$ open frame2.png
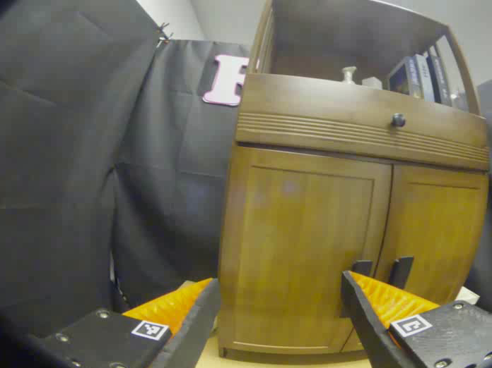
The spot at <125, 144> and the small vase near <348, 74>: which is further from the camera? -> The spot at <125, 144>
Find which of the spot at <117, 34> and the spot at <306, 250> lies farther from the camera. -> The spot at <117, 34>
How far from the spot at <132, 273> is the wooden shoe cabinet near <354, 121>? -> 120.4 centimetres
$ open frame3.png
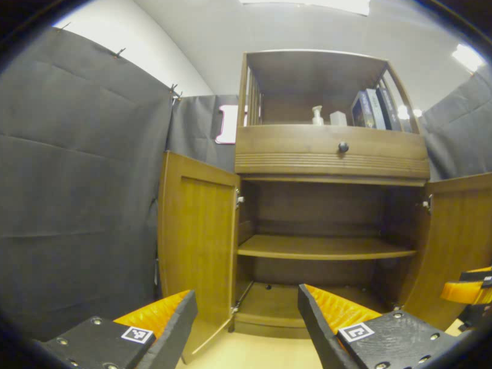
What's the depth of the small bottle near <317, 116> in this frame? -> 76.6 centimetres
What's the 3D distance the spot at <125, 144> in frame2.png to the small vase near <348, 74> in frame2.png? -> 102.1 centimetres
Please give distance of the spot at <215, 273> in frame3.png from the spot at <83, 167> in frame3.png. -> 87.5 centimetres
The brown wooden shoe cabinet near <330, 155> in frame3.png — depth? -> 49.5 centimetres
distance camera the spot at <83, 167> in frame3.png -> 71.8 centimetres
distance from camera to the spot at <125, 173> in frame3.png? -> 96.0 centimetres
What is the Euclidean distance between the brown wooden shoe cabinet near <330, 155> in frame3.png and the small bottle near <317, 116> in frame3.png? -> 37.5 centimetres
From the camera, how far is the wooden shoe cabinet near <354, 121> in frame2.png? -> 33.2 centimetres
